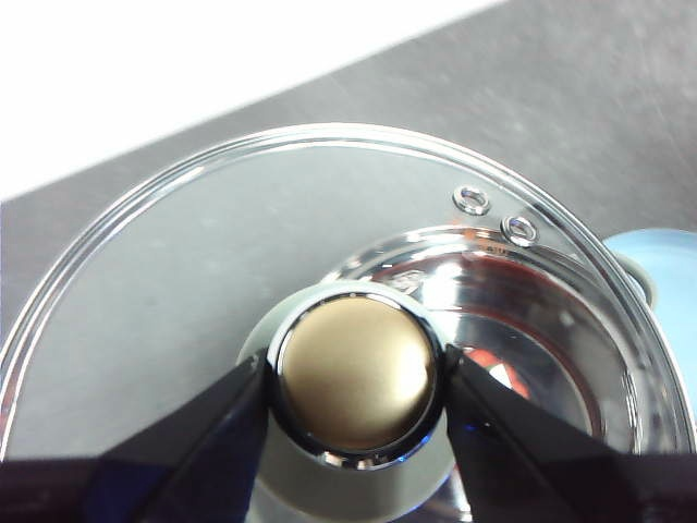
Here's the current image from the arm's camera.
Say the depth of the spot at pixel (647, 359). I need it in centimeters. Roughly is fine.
18 cm
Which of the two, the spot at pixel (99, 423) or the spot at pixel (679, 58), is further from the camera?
The spot at pixel (679, 58)
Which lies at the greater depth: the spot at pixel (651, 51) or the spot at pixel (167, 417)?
The spot at pixel (651, 51)
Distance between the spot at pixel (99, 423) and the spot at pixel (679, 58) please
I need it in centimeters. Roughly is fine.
86 cm
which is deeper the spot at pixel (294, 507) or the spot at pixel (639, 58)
The spot at pixel (639, 58)
